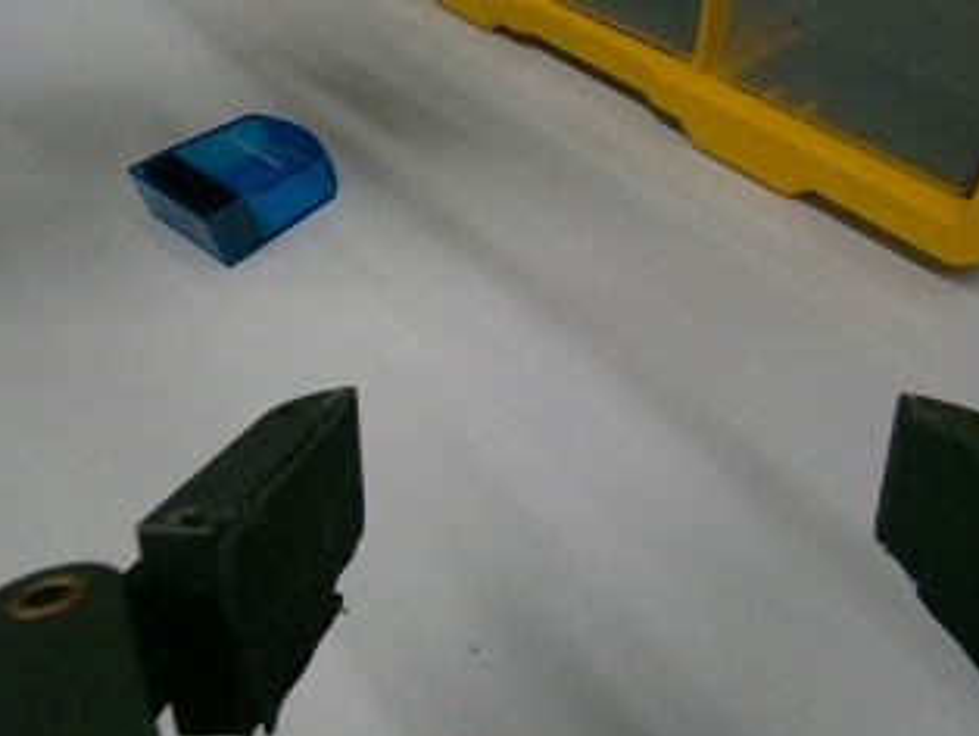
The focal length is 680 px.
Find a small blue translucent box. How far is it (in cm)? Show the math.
Location: (241, 179)
Edge pixels: (166, 223), (320, 147)
Span in the image = sqrt((320 - 166)**2 + (223 - 147)**2) = 172 px
Real span ~ 6.3 cm
Distance from the camera = focal length * real span / span in the image = 680 * 6.3 / 172 = 24.9 cm
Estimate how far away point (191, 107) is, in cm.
31.2
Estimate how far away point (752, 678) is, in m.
0.15
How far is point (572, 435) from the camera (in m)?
0.20
